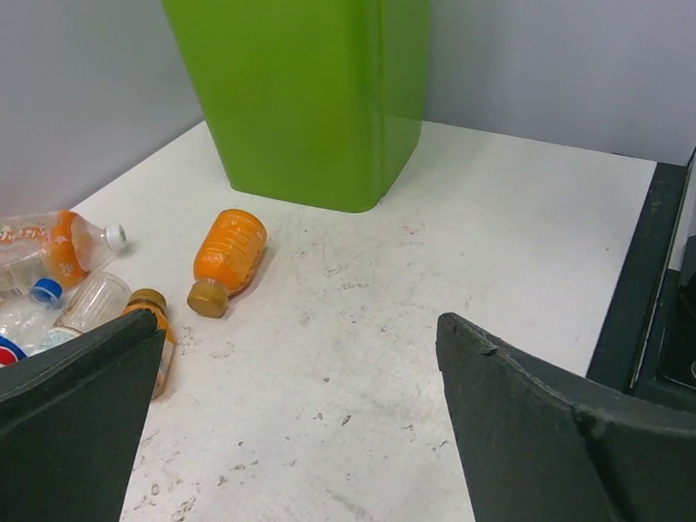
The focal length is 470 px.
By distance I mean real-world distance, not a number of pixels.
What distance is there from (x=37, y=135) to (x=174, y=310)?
343 millimetres

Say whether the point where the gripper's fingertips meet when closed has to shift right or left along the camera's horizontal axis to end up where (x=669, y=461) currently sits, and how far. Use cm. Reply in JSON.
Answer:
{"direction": "right", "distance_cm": 5.2}

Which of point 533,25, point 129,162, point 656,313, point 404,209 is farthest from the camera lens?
point 129,162

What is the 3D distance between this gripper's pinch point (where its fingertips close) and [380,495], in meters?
0.264

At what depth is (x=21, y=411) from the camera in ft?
0.244

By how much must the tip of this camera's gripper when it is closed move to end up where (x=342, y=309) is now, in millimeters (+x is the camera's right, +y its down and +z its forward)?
(10, 32, 346)

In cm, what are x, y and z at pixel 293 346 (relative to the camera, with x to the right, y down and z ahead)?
(-5.5, 8.5, 46.4)

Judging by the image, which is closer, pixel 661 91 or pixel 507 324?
pixel 507 324

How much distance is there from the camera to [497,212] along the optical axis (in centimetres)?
58.7

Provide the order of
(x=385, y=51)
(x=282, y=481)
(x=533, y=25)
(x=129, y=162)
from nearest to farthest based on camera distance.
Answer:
(x=282, y=481)
(x=385, y=51)
(x=533, y=25)
(x=129, y=162)

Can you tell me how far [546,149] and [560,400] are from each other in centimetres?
66.7

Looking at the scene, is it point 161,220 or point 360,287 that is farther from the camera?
point 161,220

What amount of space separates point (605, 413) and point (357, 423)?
0.347m

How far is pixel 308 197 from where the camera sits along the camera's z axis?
0.618m

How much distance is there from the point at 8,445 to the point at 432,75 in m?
0.810

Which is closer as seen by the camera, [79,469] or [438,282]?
[79,469]

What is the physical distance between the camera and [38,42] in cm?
58.3

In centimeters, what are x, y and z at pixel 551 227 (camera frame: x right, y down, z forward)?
(23.3, -3.8, 55.9)

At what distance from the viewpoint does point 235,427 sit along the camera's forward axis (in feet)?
1.325

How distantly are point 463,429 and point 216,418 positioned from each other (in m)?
0.338

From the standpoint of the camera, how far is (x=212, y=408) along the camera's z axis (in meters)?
0.420

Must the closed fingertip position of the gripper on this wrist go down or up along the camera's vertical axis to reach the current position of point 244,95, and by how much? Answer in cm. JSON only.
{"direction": "up", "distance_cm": 21.1}

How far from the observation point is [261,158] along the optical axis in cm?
60.2

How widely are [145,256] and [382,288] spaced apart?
12.12 inches

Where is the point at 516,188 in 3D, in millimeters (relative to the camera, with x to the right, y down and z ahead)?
(213, -92, 618)

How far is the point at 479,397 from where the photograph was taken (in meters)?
0.113

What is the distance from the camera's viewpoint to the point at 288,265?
549mm
